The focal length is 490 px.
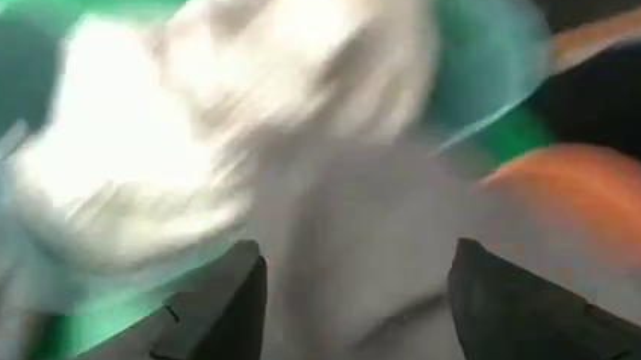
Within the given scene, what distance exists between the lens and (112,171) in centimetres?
21.6

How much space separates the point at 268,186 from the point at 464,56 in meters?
0.17

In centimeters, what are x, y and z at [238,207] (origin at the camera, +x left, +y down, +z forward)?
(3.7, 1.3, 22.0)

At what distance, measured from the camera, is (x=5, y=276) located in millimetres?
286

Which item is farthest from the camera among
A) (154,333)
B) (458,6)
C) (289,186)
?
(458,6)

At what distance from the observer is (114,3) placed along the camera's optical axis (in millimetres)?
431

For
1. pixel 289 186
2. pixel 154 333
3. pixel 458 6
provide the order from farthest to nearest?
pixel 458 6
pixel 289 186
pixel 154 333

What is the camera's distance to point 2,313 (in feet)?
0.91

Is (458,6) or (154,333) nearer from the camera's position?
(154,333)

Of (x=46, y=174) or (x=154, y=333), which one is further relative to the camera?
(x=46, y=174)

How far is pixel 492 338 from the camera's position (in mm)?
84

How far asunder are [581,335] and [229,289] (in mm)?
51

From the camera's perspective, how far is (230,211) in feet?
0.73

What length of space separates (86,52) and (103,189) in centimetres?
6.3

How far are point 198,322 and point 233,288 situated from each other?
0.48 inches

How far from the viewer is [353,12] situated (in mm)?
236

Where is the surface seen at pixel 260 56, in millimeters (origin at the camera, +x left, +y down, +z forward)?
(27, -56, 221)

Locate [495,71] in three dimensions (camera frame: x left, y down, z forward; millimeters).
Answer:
(-101, -62, 284)

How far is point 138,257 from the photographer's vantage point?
243 millimetres

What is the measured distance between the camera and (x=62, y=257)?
0.25 m

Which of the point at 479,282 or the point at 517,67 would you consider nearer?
the point at 479,282

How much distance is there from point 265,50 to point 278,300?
0.360 feet
